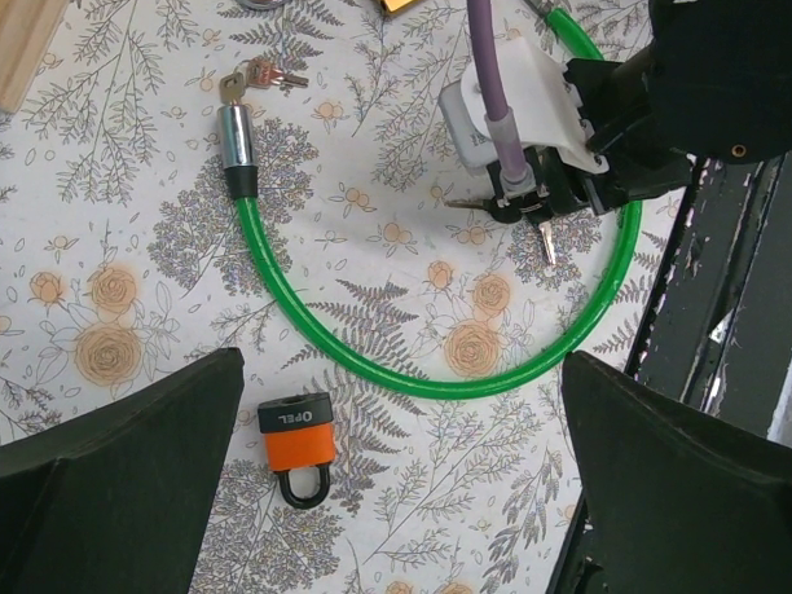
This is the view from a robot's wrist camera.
Input: What is the position of the small key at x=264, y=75 in cm, measured from the camera along the axes x right, y down, z forward?
Output: (-9.7, -14.3, 37.1)
Input: Assuming the axes x right, y down, z forward, what is the location of the padlock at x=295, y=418 in cm relative to the camera?
Output: (-7.1, 8.0, 34.4)
